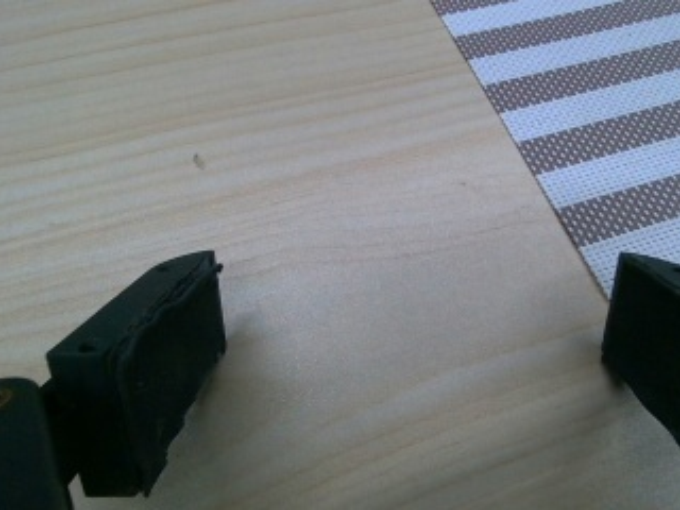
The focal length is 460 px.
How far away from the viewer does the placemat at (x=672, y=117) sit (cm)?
About 12.4 centimeters from the camera.
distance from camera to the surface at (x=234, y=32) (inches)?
Approximately 6.0 inches.
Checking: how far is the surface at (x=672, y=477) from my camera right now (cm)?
It's roughly 8.4 centimeters from the lens.
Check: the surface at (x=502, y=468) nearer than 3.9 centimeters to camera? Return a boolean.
False
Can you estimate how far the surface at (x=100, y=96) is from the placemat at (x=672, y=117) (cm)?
About 16.7 centimeters apart.
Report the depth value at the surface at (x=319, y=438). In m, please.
Close to 0.093 meters.
